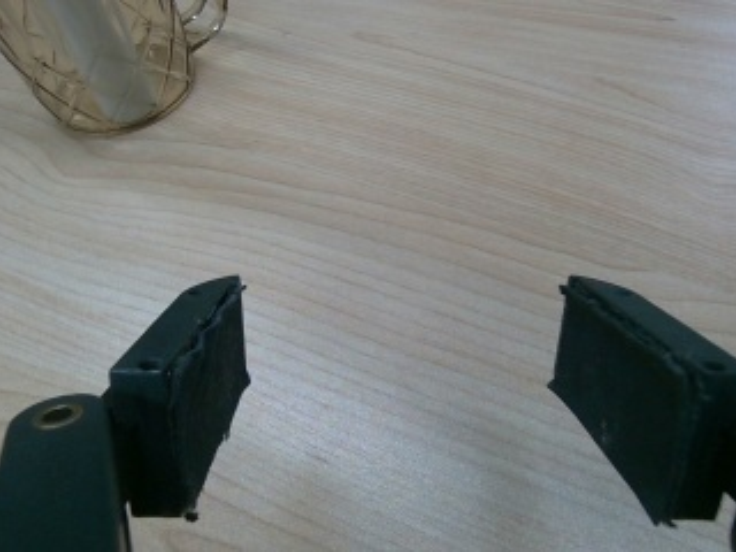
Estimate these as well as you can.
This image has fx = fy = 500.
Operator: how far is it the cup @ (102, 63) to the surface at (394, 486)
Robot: about 0.189m
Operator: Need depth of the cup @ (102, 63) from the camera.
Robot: about 0.193m
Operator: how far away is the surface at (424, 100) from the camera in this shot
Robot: about 0.218m
